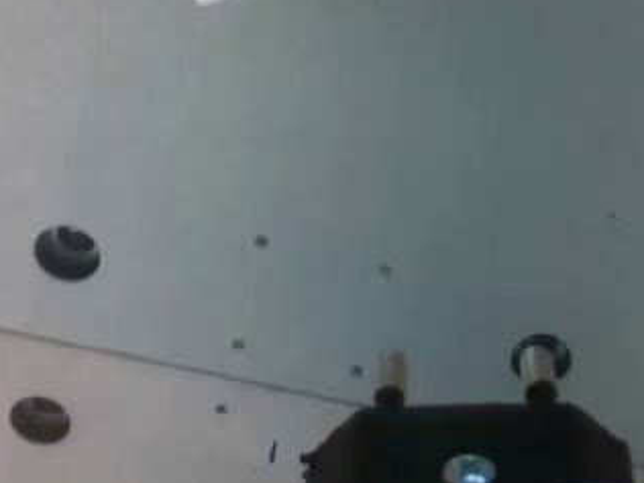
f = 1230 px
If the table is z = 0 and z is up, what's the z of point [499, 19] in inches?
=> 0.0 inches.
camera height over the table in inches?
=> 11.9 inches.
